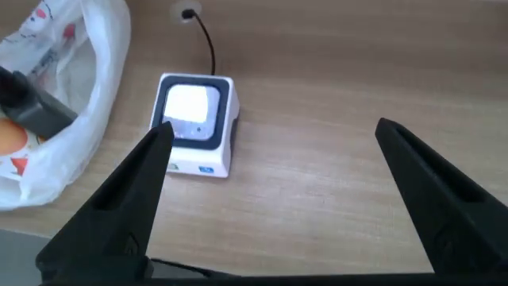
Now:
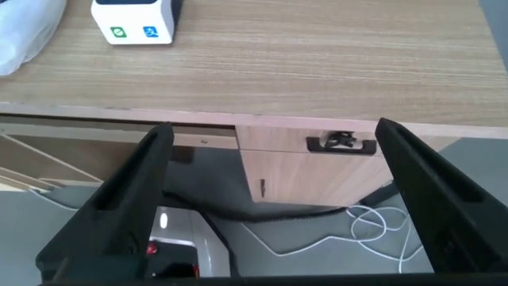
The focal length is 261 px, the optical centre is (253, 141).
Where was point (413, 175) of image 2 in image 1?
on the gripper
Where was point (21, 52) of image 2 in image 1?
[65, 179]
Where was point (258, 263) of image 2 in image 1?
out of view
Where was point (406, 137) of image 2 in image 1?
on the gripper
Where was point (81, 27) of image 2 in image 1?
[128, 141]
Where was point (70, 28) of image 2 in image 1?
[116, 140]
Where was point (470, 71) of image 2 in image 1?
out of view
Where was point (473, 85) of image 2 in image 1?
out of view
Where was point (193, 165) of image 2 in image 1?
hidden
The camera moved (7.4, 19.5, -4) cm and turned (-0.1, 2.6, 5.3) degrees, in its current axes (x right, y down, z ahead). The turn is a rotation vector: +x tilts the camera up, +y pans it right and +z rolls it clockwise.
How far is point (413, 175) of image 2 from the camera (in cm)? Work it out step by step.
Match in image 1: it moves with the camera, so can't triangulate
Depth ~ 9.5 cm
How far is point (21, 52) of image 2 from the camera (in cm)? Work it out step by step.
Match in image 1: (65, 179)
Lens distortion: small
Without the rotation = (65, 179) rotated by (0.1, -2.6, -5.3) degrees = (51, 198)
Parallax in y = 198 - 52 = 146 px
Pixels from centre = 198 - 141 = 57 px
Depth = (focal length * move down - pixels from centre * move ahead) / parallax = (261 * 19.5 - 57 * (-4)) / 146 = (5089.5 - (-228)) / 146 = 5317.5 / 146 = 36.4 cm
